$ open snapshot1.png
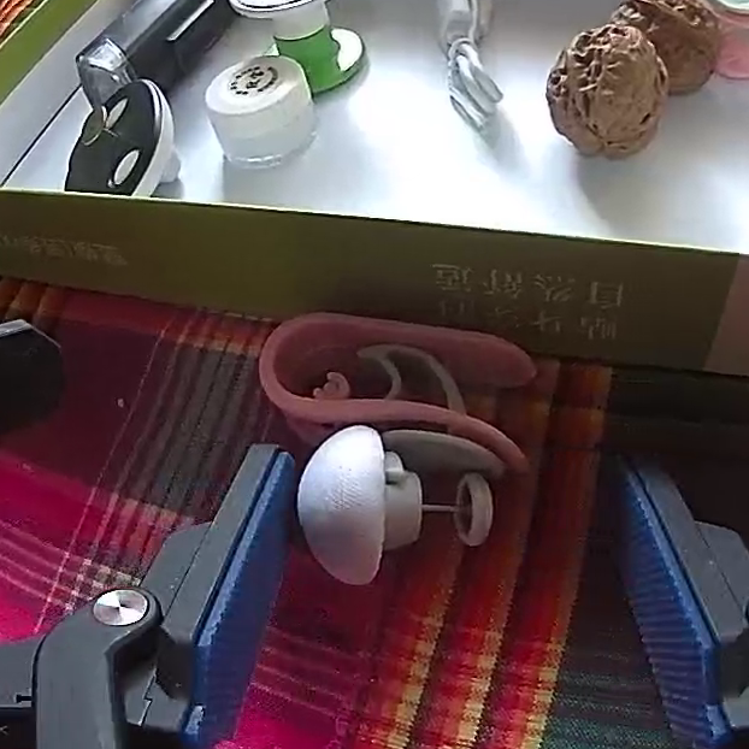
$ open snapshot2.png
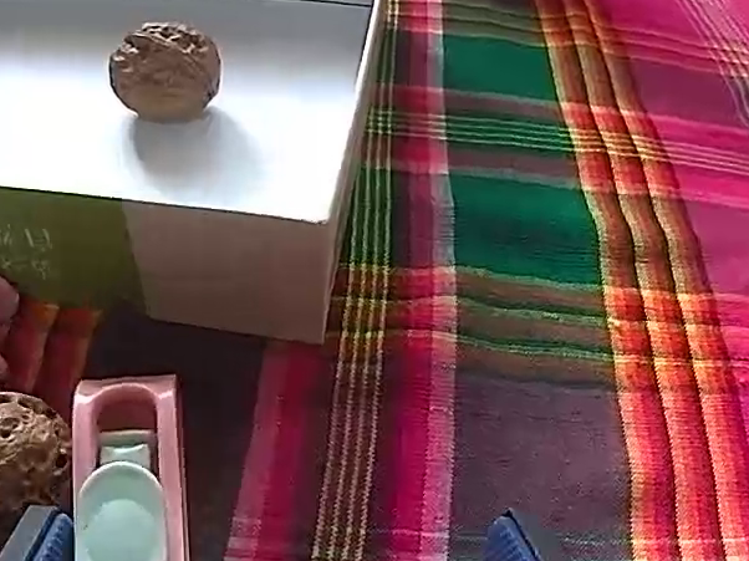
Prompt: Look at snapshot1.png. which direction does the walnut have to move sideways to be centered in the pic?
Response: Left

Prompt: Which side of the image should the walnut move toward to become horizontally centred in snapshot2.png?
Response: Right

